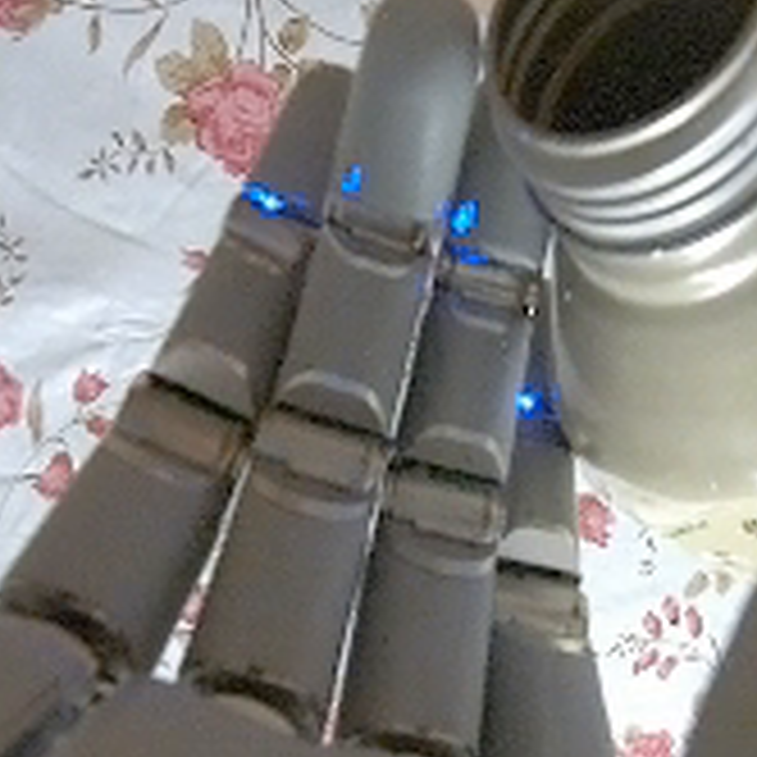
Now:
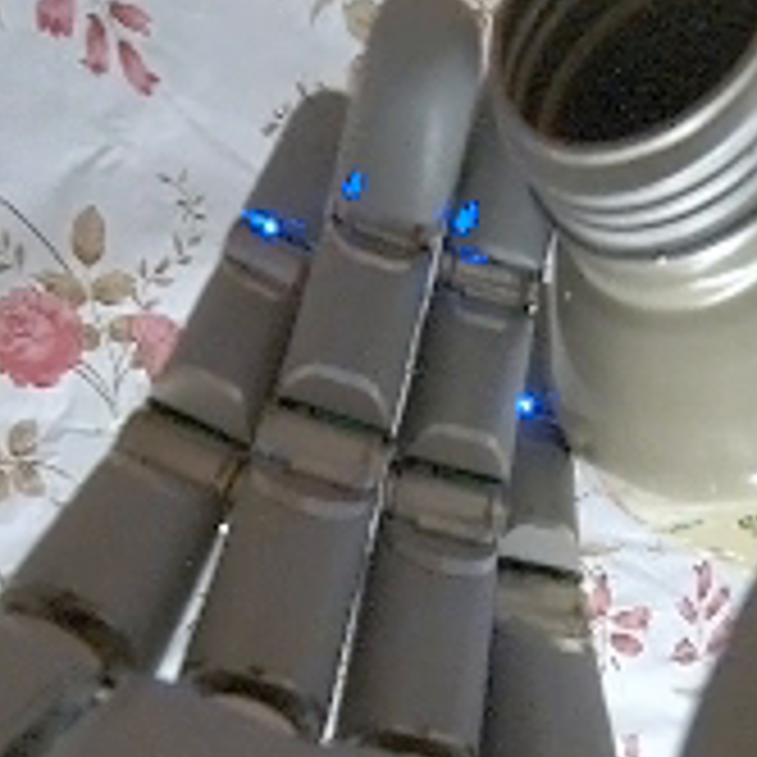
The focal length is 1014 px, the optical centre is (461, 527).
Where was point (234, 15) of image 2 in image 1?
[48, 68]
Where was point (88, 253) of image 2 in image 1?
out of view
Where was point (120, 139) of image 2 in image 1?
out of view
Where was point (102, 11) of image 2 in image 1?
out of view
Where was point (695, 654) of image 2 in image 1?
hidden
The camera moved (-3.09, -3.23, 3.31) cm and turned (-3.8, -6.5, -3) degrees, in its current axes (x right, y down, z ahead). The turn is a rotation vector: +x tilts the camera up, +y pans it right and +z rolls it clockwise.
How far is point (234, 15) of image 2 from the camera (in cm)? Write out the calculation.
Same point in image 1: (48, 68)
Lens distortion: small, but non-square pixels can throw off triangulation
Estimated depth ≈ 50.5 cm
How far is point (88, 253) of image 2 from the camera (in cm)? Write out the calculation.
Same point in image 1: out of view, so can't triangulate
Estimated depth ≈ 52.4 cm
